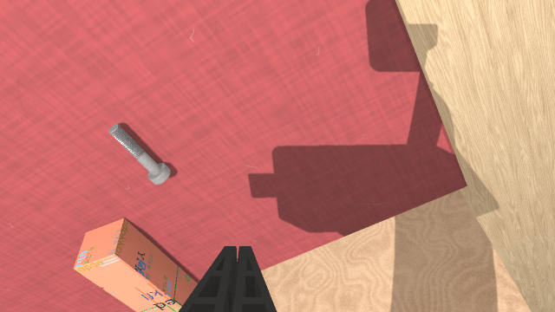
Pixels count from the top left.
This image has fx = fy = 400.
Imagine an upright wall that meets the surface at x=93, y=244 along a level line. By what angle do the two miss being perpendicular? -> approximately 90 deg
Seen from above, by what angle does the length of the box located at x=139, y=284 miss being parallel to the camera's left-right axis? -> approximately 67 deg
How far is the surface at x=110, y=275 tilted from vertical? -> approximately 90 deg
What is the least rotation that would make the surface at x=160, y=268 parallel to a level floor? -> approximately 90 deg
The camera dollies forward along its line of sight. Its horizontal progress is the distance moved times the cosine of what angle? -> approximately 48 deg
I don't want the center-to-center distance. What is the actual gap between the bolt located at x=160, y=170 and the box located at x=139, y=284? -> approximately 4.4 centimeters
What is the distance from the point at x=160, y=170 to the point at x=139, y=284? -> approximately 8.3 centimeters
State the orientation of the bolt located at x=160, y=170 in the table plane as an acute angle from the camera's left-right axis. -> approximately 64 deg
